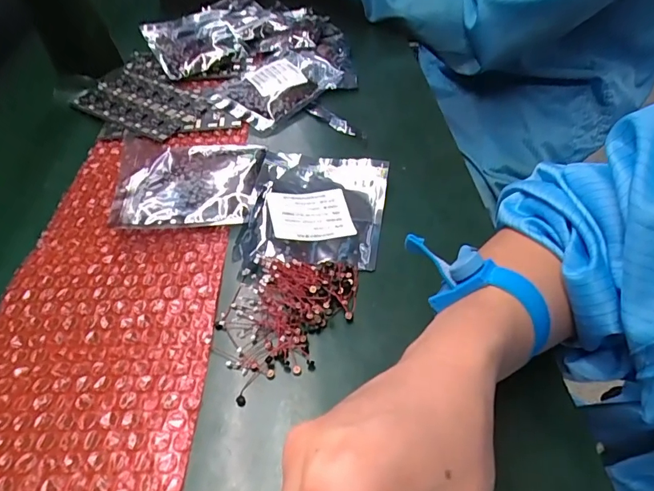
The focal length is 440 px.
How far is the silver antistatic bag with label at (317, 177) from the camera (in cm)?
32.5
